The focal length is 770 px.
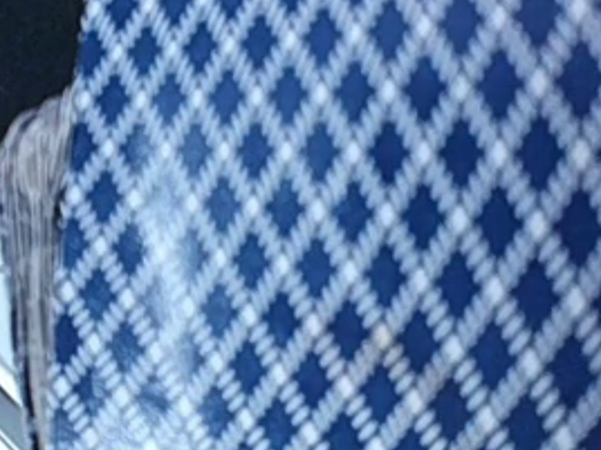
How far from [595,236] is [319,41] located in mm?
17

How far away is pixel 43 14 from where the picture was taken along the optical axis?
0.096 meters

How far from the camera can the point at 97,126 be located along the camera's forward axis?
0.046 meters

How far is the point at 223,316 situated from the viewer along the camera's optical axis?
0.041 m

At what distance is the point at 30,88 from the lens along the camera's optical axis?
0.322 feet

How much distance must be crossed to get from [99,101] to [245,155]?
0.011 m

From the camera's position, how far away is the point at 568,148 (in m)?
0.031

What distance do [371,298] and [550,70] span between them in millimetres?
14

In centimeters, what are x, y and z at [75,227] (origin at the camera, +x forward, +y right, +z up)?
(4.6, -1.4, 0.0)

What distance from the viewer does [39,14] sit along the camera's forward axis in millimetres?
96

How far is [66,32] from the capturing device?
95 mm

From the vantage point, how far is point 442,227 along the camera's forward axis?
0.114 ft

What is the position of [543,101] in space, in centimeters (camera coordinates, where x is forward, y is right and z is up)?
(3.2, 1.1, 0.5)

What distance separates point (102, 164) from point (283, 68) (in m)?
0.014

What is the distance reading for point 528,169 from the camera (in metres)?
0.032

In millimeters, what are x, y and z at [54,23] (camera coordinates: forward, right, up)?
(96, -33, 27)

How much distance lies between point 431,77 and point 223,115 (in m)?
0.012
